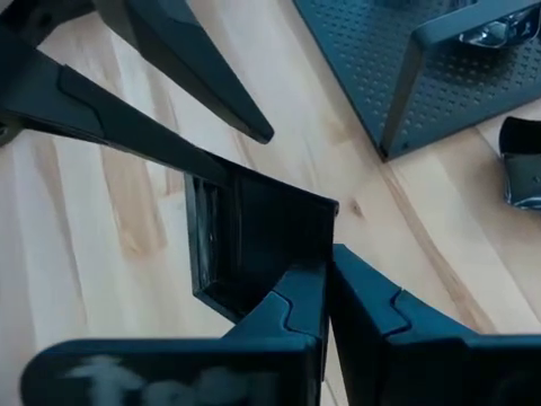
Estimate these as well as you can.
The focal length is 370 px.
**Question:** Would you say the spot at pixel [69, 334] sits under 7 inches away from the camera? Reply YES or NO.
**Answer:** NO

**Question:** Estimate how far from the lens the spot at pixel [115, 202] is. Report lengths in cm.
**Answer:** I'd estimate 37.1 centimeters.

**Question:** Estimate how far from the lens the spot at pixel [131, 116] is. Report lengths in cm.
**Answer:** I'd estimate 10.2 centimeters.

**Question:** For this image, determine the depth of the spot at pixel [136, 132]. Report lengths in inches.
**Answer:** Depth: 4.0 inches.

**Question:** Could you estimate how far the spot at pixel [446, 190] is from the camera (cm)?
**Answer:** Around 32.5 centimeters.

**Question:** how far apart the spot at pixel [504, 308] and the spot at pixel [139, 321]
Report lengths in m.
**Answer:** ~0.307 meters

